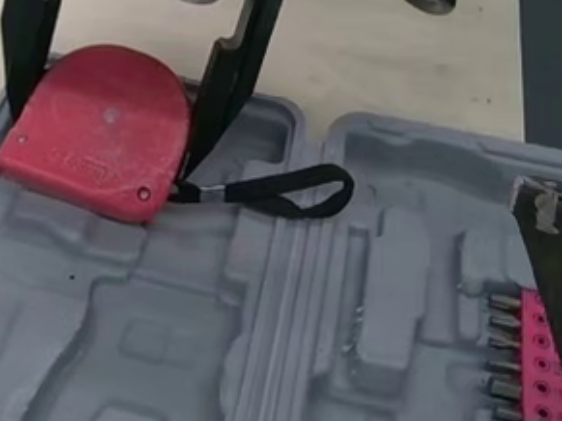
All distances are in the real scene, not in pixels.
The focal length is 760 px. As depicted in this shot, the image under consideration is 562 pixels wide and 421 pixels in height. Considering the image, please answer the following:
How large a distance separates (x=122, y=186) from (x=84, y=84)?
0.131ft

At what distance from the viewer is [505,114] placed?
1.087 ft

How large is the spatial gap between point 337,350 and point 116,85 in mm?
112

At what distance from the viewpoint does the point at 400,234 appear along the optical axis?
26.7cm

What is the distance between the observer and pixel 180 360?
24.3 centimetres

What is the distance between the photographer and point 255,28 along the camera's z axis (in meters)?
0.234

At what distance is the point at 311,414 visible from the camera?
232 millimetres

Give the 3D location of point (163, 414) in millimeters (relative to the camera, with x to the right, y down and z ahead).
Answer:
(-35, 60, 231)

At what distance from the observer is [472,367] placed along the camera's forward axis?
25.0 cm

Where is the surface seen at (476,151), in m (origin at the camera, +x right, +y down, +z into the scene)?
(0.072, -0.023, 0.291)

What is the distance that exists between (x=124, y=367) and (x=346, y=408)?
0.224 ft

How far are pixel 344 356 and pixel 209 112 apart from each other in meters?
0.088

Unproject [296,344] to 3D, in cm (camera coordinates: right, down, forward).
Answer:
(0.4, 4.0, 23.7)

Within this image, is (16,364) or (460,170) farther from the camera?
(460,170)

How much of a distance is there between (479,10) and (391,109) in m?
0.084

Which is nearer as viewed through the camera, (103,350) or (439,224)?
(103,350)

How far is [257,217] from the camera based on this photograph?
0.271m

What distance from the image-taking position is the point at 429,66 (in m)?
0.346

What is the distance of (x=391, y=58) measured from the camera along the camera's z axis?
0.346 m

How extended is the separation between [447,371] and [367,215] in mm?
57
